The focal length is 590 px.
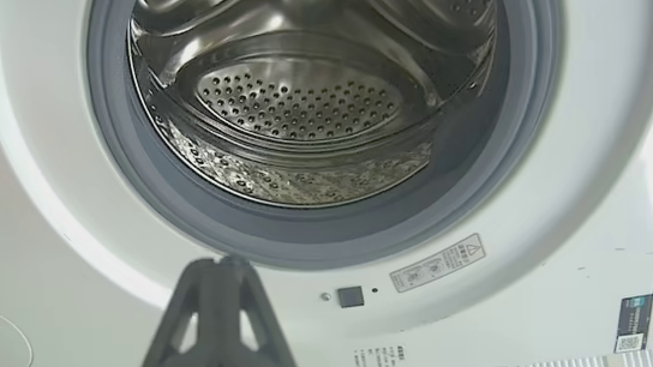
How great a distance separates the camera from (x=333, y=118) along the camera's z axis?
50.8cm

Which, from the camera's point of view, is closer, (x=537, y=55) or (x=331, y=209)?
(x=537, y=55)

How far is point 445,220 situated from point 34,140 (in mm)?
352

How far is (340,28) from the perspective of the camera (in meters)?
0.471

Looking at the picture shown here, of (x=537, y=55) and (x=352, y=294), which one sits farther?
(x=352, y=294)

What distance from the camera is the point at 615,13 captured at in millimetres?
437

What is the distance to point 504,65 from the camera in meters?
0.459

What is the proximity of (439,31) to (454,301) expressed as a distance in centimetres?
23.4

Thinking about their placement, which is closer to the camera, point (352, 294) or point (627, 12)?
point (627, 12)

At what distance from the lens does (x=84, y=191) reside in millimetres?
490

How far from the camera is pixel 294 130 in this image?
0.515 meters

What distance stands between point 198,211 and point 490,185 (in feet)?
0.802

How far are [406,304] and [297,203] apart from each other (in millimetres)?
136

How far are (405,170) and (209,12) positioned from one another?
0.210 metres

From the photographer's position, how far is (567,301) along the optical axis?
52.7 cm

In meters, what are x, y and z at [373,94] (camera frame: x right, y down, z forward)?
(0.036, -0.071, 0.498)

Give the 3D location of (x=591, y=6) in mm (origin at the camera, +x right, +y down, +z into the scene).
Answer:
(174, -117, 435)

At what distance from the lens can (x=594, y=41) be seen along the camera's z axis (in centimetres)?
44.5

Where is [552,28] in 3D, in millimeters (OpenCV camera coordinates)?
(152, -105, 443)

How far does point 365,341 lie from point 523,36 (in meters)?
0.293

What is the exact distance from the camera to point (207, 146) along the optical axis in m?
0.518
